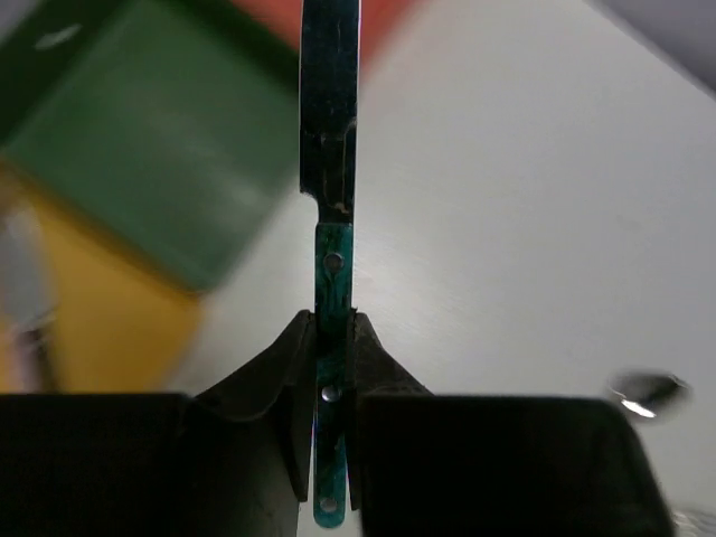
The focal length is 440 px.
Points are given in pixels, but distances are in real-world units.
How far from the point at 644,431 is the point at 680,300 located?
12.7 cm

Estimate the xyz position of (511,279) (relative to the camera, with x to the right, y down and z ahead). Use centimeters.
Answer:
(14.1, 0.6, 38.1)

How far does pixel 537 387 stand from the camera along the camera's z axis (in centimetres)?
37.8

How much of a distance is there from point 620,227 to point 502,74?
0.585ft

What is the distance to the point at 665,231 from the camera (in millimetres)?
412

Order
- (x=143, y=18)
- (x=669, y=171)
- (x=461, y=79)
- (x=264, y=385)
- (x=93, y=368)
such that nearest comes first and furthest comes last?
(x=264, y=385) < (x=93, y=368) < (x=143, y=18) < (x=461, y=79) < (x=669, y=171)

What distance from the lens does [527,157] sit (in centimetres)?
39.4

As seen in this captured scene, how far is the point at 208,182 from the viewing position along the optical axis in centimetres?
34.4

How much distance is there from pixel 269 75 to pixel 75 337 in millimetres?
252

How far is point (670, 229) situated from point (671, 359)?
0.122 meters

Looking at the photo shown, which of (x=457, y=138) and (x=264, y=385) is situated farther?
(x=457, y=138)

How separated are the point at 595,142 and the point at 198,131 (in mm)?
355

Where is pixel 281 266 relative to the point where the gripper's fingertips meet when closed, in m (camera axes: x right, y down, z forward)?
(-0.049, -0.021, 0.200)

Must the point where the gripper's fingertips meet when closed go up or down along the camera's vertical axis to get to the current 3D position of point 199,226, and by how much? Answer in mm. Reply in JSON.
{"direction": "up", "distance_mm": 53}

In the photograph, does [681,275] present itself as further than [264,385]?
Yes

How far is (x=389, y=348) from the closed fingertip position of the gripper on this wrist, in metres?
0.217

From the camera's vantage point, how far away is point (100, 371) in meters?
0.320

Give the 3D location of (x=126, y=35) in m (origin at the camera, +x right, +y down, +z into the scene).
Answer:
(-0.176, -0.187, 0.343)

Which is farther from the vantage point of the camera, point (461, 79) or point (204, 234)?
point (461, 79)

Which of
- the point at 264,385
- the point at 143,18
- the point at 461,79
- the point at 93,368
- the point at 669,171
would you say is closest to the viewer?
the point at 264,385

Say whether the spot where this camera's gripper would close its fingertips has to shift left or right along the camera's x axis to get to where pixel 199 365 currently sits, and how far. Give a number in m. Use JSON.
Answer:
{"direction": "left", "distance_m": 0.109}

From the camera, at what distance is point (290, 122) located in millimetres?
359

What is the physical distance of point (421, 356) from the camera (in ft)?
1.189

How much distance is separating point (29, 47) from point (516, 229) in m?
0.396

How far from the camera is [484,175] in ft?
1.264

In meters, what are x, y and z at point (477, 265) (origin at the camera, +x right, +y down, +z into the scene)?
(0.110, -0.006, 0.377)

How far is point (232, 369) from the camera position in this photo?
0.337m
